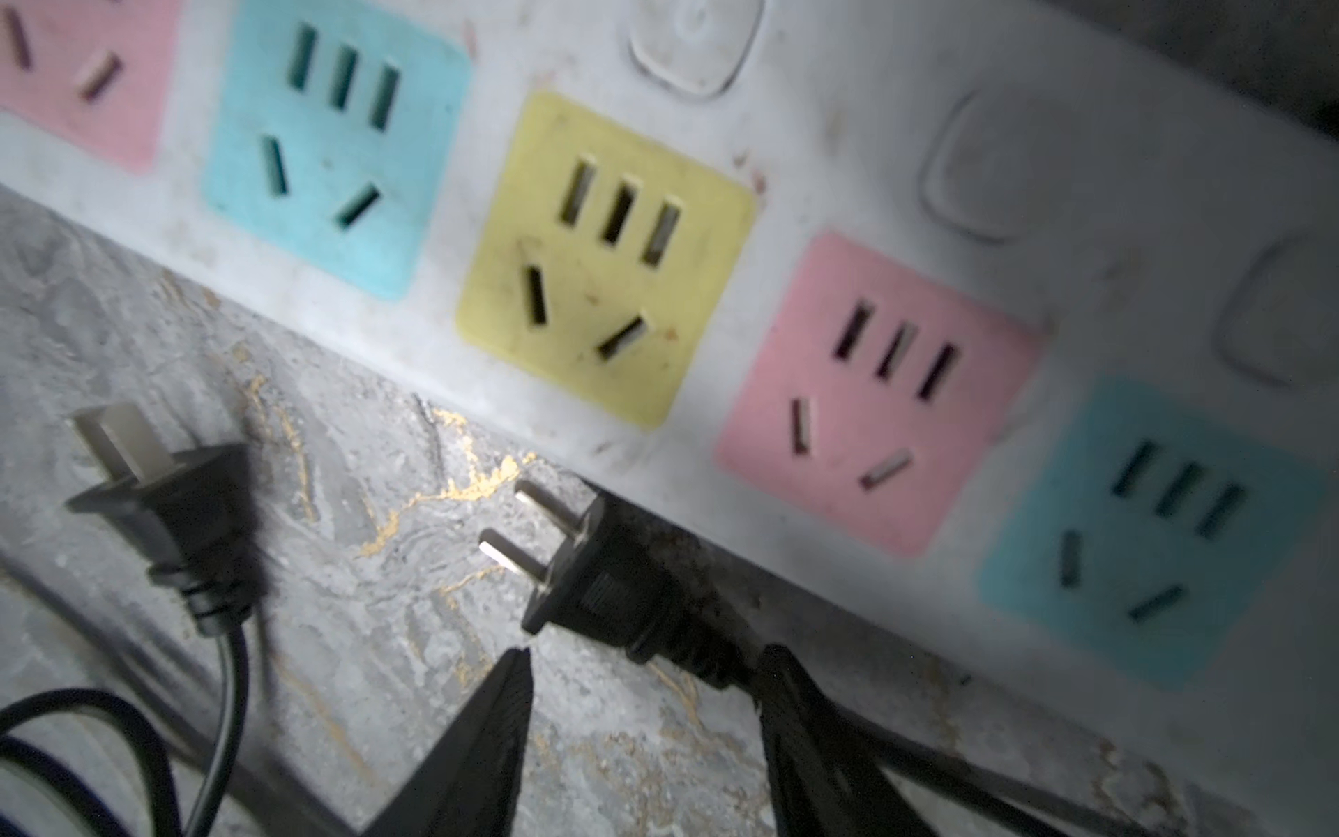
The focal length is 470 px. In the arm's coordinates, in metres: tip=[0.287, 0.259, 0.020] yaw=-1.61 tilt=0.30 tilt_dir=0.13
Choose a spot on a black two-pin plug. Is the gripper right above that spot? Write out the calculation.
Black two-pin plug: at (593, 572)
Going straight down, the gripper lands at: (651, 675)
Gap right in the image ≈ -0.011 m
Gap up in the image ≈ 0.023 m
Image right, in the arm's axes = (cos(yaw), sin(yaw)) = (cos(-1.61), sin(-1.61)) = (-0.039, -0.999)
Image up, in the arm's axes = (-sin(yaw), cos(yaw)) = (0.999, -0.039)
Move = gap right × image right + gap up × image up = -0.011 × (-0.039, -0.999) + 0.023 × (0.999, -0.039) = (0.023, 0.010) m
Goal = tip + move = (0.287, 0.259) + (0.023, 0.010) = (0.310, 0.269) m
Length of the move = √(0.023² + 0.010²) = 0.025 m
Lined up (within 0.02 m)? 0.025 ≥ 0.02, so no
